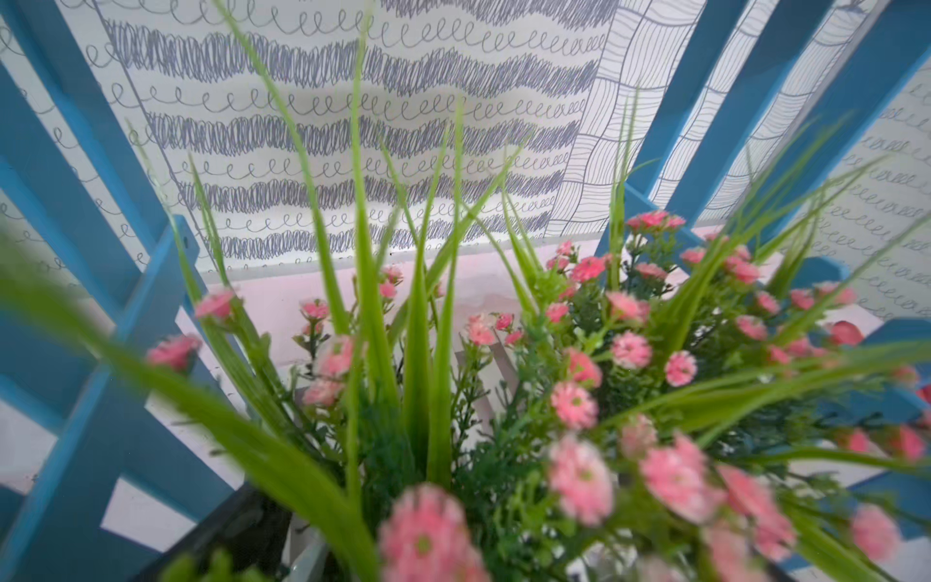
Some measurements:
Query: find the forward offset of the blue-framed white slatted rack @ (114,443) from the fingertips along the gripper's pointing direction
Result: 0.8 cm
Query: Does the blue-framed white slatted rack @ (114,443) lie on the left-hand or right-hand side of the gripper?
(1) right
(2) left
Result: (2) left
